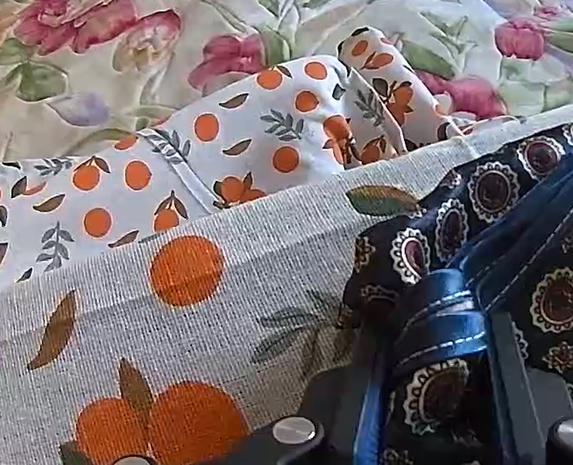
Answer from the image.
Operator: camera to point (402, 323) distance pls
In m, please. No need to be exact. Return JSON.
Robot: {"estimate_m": 0.10}
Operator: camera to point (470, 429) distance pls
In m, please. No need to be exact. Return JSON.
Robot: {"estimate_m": 0.10}
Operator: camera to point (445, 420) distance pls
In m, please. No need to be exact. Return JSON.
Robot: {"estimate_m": 0.10}
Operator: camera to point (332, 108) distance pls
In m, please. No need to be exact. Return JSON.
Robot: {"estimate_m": 0.43}
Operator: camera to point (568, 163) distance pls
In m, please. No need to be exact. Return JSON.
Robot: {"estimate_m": 0.13}
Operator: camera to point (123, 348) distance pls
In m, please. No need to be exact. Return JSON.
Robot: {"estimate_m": 0.13}
